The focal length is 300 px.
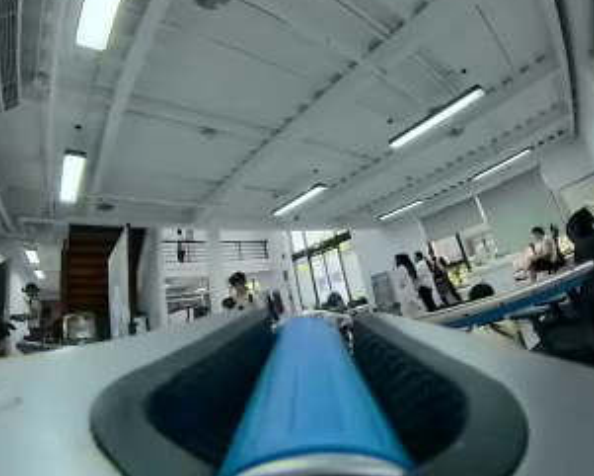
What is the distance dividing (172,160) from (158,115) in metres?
0.862

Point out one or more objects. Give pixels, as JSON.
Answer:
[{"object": "blue handle", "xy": [304, 399]}]

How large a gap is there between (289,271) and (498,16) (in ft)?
12.732

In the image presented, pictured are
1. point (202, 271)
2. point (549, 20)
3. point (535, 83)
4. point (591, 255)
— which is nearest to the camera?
point (591, 255)

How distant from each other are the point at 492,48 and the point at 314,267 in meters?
3.545

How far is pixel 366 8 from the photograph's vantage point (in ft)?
5.510

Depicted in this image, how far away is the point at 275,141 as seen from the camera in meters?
3.163

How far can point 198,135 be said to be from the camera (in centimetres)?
286.0

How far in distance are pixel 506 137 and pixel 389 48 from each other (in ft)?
9.791

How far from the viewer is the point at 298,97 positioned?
2.572 metres

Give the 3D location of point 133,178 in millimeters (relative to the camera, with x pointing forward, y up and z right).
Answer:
(3438, 658, -2043)

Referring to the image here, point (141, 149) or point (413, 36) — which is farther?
point (141, 149)

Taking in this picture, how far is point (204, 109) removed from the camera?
2.501 meters

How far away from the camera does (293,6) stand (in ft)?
5.264

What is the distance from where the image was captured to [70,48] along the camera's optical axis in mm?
1514

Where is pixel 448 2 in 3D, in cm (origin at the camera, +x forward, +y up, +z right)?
(155.0, 163.7, 110.1)

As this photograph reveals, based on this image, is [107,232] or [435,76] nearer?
[435,76]

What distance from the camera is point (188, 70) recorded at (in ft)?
6.529
